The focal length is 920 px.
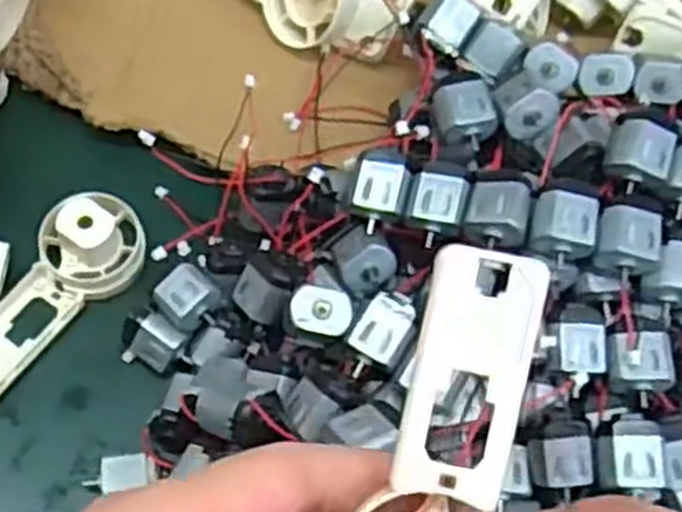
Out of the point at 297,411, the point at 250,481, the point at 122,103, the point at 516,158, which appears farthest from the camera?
the point at 122,103

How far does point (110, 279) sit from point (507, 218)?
5.70 inches

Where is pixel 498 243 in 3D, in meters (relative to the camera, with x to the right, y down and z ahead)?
(0.050, -0.004, 0.306)

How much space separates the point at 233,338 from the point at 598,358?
0.121 meters

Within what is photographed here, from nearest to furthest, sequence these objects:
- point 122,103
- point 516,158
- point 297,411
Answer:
point 297,411, point 516,158, point 122,103

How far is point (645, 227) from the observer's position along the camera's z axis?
0.303 meters

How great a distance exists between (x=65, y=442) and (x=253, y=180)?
117 millimetres

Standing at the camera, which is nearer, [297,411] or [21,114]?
[297,411]

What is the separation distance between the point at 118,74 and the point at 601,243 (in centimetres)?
20.5

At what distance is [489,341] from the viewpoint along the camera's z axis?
0.207 m

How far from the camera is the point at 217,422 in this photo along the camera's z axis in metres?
0.276

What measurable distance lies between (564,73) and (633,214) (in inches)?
2.86

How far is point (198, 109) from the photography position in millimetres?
380

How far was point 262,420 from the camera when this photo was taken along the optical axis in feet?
0.895

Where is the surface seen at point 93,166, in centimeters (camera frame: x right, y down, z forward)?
(-10.4, -3.8, 37.7)

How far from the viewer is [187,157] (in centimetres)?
36.7

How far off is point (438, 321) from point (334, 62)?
20.4 cm

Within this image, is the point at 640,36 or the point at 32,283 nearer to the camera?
the point at 32,283

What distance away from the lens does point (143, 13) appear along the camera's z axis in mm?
399

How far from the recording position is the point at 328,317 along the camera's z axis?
11.20 inches

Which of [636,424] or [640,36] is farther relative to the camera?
[640,36]

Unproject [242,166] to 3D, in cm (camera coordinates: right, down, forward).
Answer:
(-3.5, -3.1, 32.0)

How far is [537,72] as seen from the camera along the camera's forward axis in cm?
35.3
